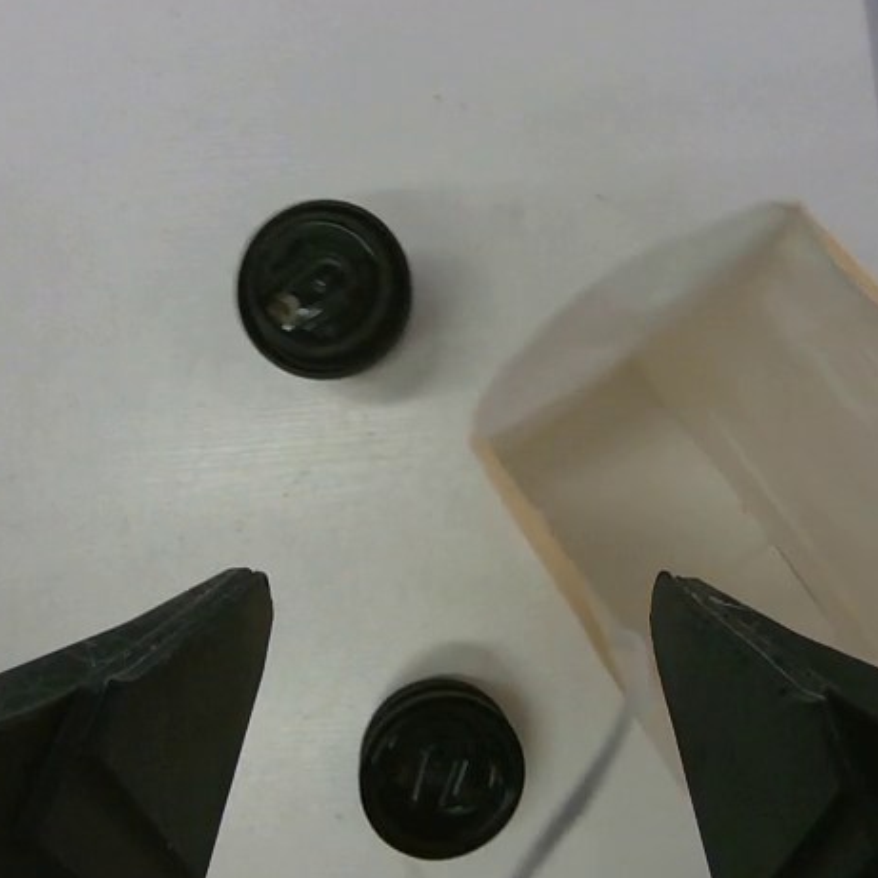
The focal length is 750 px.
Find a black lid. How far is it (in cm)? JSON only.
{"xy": [324, 280], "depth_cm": 36.0}
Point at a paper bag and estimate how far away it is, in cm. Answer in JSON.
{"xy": [656, 418], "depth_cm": 45.6}
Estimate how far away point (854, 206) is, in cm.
45.8
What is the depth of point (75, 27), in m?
0.478
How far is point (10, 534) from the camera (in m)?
0.466
